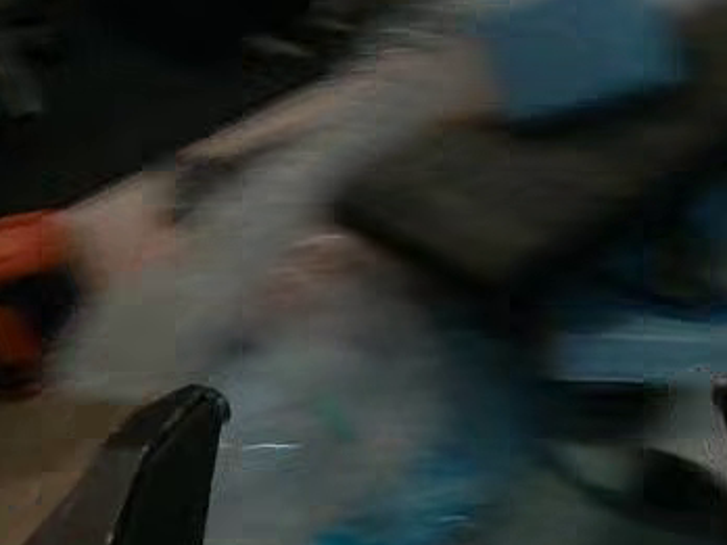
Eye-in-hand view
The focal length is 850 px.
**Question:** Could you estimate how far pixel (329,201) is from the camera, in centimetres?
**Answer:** Roughly 39.7 cm.

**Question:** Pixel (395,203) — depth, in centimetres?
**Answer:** Close to 36.6 cm.

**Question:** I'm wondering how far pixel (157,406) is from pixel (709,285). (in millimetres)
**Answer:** 279 mm or so.

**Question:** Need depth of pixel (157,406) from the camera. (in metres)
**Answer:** About 0.102 m from the camera.

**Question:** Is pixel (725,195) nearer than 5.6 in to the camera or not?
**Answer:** Nope

